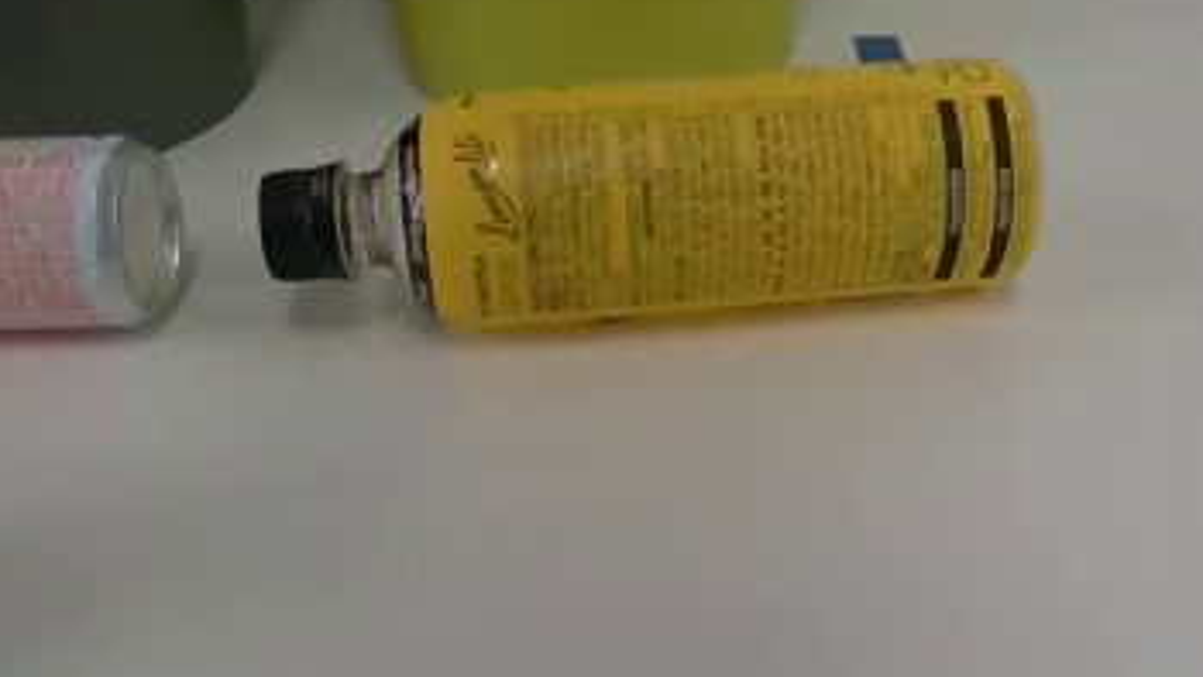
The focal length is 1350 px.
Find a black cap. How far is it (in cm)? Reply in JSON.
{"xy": [297, 218], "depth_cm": 35.0}
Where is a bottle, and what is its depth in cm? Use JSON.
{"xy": [561, 204], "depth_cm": 33.9}
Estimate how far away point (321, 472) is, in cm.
32.4
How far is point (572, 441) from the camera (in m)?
0.333
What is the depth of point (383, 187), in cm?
35.4
